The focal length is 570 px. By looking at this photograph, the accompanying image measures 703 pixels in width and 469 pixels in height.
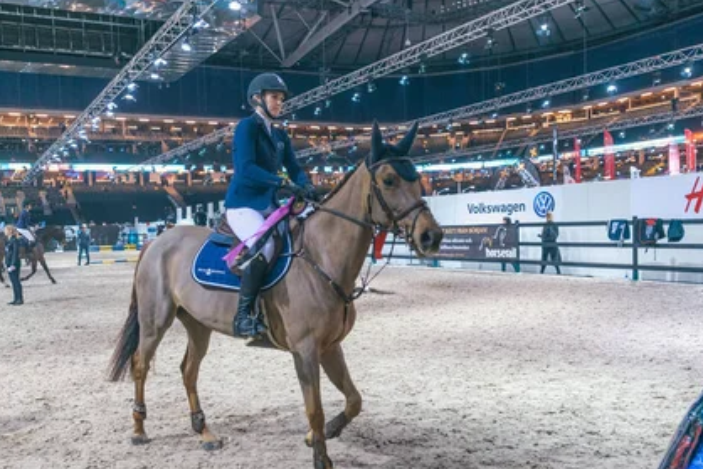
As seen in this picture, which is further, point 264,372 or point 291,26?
point 291,26

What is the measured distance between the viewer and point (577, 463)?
133 inches

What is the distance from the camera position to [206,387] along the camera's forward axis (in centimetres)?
504

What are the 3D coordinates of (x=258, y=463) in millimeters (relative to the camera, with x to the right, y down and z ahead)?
(-572, 1403, 3344)

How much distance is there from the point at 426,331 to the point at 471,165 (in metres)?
35.5

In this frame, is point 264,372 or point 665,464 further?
point 264,372

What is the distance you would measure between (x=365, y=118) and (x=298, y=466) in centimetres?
4320

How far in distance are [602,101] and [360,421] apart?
3950 cm

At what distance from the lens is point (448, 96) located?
142 feet

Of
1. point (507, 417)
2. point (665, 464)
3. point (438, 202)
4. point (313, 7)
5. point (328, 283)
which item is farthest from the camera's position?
point (313, 7)

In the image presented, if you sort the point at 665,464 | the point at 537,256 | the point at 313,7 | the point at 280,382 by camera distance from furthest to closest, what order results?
the point at 313,7 > the point at 537,256 > the point at 280,382 > the point at 665,464

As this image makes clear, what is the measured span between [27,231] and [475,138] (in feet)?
120

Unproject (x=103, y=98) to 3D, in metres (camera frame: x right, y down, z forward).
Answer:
(-11.34, -6.21, 25.37)

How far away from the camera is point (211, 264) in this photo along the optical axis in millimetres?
3663

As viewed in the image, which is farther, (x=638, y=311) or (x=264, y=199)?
(x=638, y=311)

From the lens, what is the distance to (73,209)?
36674 mm

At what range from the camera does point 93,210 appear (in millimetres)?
38548

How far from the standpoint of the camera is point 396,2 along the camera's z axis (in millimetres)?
35184

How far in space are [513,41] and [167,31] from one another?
2773 cm

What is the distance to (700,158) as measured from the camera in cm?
3249

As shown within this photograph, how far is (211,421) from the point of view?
4.13 m

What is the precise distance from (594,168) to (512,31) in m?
10.8

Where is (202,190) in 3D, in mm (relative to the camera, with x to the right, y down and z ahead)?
(-11306, -3287, 42290)
